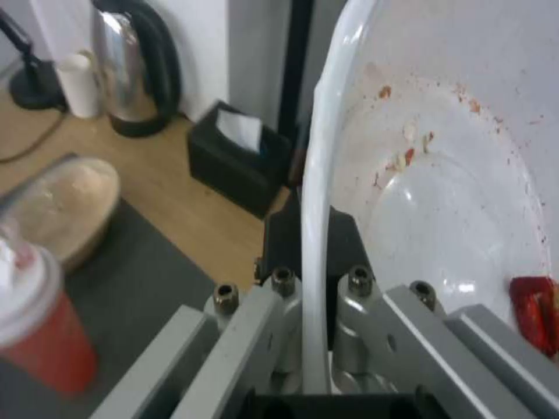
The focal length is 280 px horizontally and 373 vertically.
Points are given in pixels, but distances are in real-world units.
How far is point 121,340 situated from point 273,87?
1.879 ft

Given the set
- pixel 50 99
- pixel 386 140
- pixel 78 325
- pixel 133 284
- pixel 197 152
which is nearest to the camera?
pixel 386 140

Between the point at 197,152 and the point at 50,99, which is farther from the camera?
the point at 50,99

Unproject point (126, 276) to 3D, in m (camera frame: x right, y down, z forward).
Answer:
(-0.285, 0.094, 0.522)

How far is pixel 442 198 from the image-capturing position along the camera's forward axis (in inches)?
7.46

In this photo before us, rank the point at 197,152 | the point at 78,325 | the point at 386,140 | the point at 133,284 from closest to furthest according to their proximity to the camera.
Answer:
the point at 386,140 → the point at 78,325 → the point at 133,284 → the point at 197,152

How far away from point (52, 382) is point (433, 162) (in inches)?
19.01

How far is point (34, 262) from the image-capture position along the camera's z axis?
1.011 feet

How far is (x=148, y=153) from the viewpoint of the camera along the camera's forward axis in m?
0.691

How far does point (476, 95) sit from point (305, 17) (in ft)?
1.671

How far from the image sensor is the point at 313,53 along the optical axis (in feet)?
2.376

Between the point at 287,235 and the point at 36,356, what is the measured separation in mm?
366

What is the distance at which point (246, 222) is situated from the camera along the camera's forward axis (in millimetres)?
630

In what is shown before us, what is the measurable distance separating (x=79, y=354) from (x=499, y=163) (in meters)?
0.500

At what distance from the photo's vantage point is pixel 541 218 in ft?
0.616

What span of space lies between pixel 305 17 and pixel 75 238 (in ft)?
1.879

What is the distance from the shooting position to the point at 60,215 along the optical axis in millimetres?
532

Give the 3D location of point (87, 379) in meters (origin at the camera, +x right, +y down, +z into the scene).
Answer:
(-0.289, 0.192, 0.422)

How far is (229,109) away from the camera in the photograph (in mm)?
666

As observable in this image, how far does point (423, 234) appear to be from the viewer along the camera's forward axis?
0.617 feet

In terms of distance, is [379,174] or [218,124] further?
[218,124]

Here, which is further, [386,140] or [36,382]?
[36,382]

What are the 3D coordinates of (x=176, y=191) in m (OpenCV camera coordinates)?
(-0.236, -0.031, 0.645)
